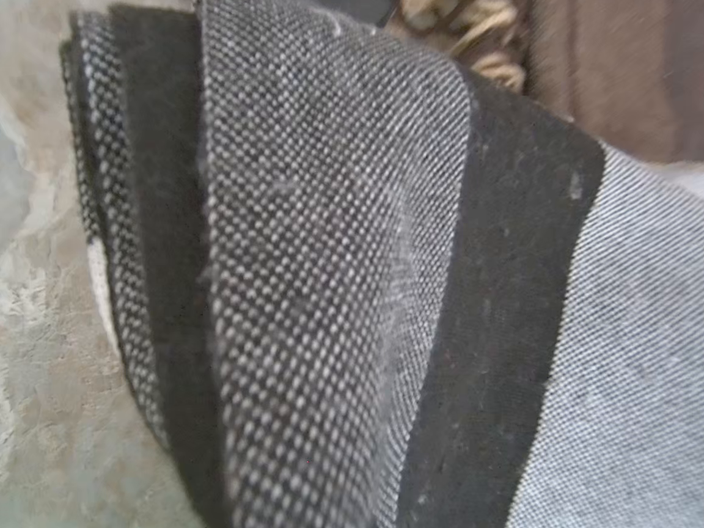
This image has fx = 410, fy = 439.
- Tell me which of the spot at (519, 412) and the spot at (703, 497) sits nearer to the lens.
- The spot at (519, 412) is nearer.
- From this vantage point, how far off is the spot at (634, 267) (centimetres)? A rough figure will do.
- Around 16 cm.
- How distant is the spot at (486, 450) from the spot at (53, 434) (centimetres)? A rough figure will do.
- Roughly 15 cm.
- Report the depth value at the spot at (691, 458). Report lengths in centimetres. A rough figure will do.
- I'd say 17 cm.
